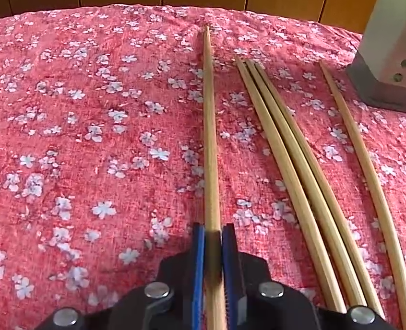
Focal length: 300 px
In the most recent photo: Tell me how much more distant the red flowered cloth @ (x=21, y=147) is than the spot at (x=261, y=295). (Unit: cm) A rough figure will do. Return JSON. {"value_cm": 8}
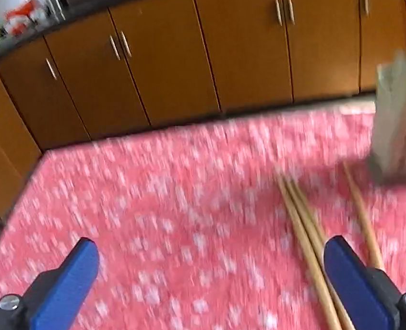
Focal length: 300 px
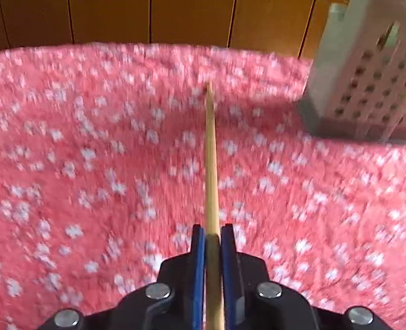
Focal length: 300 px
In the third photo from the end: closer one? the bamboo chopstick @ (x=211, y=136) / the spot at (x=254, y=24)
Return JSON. {"value": "bamboo chopstick @ (x=211, y=136)"}
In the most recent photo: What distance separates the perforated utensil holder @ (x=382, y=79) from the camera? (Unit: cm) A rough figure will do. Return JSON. {"value_cm": 20}
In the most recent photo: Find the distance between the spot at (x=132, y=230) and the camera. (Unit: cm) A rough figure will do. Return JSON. {"value_cm": 18}
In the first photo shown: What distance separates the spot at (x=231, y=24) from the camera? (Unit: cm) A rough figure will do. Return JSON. {"value_cm": 26}
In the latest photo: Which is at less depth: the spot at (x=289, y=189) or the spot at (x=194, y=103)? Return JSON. {"value": "spot at (x=289, y=189)"}
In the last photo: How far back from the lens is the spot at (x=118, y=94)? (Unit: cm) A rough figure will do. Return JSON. {"value_cm": 26}
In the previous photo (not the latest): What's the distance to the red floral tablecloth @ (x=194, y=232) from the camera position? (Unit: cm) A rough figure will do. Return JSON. {"value_cm": 28}
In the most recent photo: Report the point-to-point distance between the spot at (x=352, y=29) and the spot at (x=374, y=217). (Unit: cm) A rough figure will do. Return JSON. {"value_cm": 14}
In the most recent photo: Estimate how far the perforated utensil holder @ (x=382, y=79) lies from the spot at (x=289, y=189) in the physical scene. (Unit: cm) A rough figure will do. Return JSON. {"value_cm": 12}
